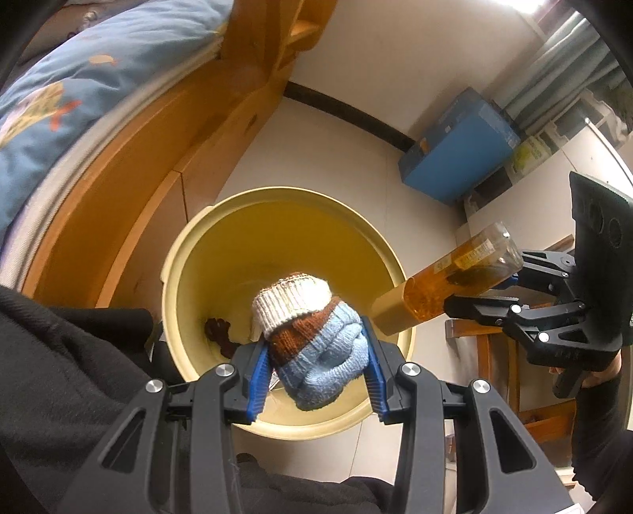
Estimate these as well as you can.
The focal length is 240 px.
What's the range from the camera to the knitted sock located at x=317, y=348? approx. 8.6 cm
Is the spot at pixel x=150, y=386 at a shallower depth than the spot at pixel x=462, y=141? yes
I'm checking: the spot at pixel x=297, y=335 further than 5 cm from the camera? yes
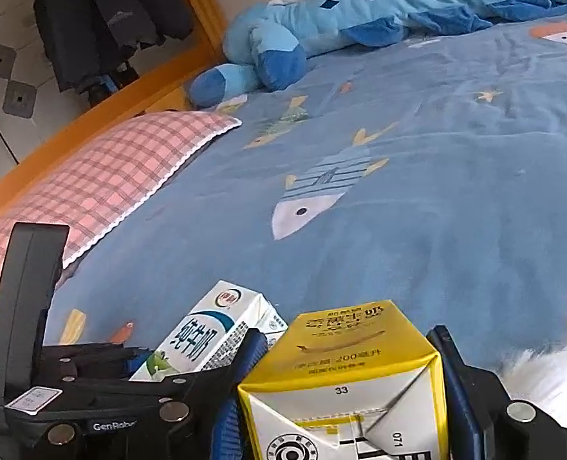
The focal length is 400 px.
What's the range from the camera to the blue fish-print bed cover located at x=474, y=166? approx. 31.2 cm
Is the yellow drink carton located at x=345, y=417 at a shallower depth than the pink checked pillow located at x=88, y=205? yes
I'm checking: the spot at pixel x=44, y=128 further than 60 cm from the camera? yes
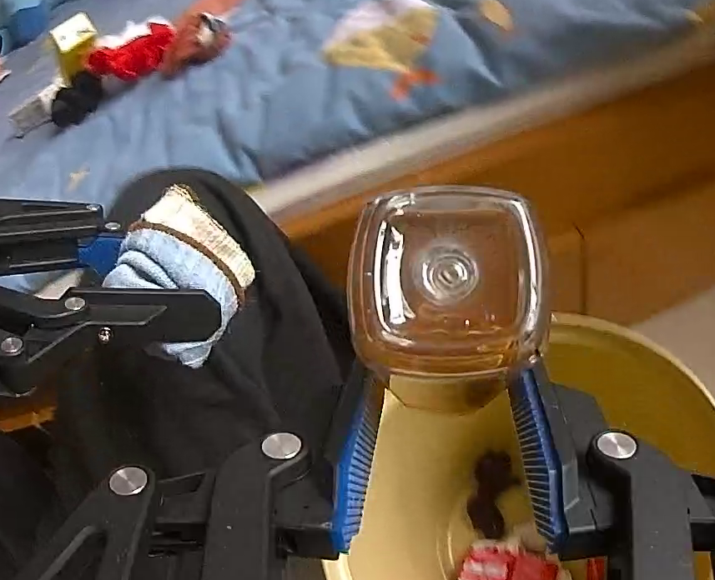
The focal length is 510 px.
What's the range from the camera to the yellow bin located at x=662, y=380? approx. 31.1 cm
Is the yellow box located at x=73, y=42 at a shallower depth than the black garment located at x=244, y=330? no
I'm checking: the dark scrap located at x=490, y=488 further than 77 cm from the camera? no
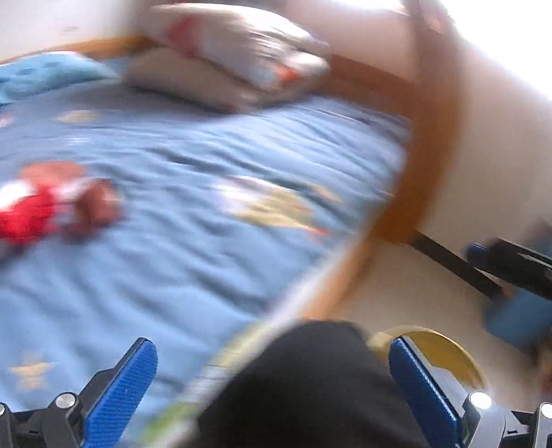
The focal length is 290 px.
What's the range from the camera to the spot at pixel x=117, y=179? approx. 36.1 cm
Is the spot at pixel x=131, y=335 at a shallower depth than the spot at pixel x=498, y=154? yes
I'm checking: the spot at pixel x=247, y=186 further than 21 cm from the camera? yes
